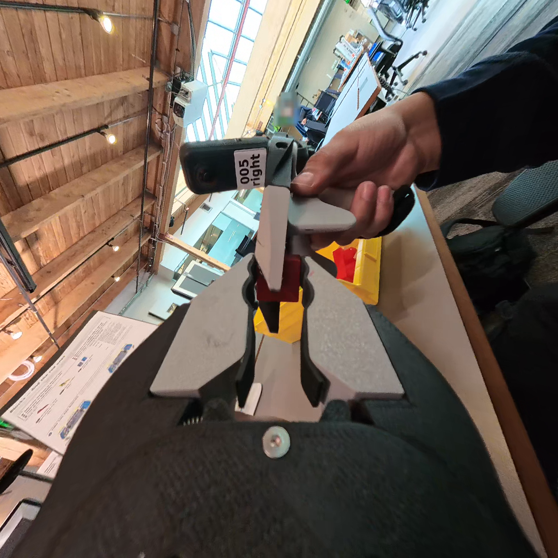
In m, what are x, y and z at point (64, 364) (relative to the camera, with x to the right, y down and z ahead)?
(-0.533, 0.212, 0.582)

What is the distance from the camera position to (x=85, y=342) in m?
0.613

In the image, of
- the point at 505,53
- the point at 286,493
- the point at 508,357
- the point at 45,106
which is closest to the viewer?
the point at 286,493

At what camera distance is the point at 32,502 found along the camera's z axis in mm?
599

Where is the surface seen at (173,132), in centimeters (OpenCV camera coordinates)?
(-196.3, -273.9, 437.3)

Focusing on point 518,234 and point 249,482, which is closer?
point 249,482

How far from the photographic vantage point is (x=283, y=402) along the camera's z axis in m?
0.437

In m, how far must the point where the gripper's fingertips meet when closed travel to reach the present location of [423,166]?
0.159

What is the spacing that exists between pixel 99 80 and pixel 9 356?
4.376 meters

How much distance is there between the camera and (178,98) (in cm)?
333.2

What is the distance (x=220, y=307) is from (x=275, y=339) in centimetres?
58.4

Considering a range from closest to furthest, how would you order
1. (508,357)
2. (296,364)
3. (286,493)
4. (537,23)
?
1. (286,493)
2. (508,357)
3. (296,364)
4. (537,23)

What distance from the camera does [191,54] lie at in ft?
11.549

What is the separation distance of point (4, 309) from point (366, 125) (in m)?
4.891

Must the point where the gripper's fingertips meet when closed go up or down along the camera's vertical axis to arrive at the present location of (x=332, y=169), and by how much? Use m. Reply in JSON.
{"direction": "up", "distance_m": 0.065}

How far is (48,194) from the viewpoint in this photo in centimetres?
306.8

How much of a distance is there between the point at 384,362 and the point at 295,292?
0.068 metres

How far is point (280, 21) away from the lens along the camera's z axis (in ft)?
16.325

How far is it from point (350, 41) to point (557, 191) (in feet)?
22.209

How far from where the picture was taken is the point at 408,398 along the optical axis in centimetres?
6.2

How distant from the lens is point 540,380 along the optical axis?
26.9cm

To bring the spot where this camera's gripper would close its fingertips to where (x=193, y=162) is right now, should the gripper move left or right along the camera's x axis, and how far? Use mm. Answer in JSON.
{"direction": "left", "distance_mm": 74}

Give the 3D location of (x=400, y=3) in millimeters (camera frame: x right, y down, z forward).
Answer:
(2272, -5151, 4384)

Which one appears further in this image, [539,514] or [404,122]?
[404,122]

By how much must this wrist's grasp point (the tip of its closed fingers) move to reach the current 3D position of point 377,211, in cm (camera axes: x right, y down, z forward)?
(7.7, -3.8, 2.9)

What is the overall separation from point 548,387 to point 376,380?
0.347 metres

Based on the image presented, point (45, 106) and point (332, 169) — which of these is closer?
point (332, 169)
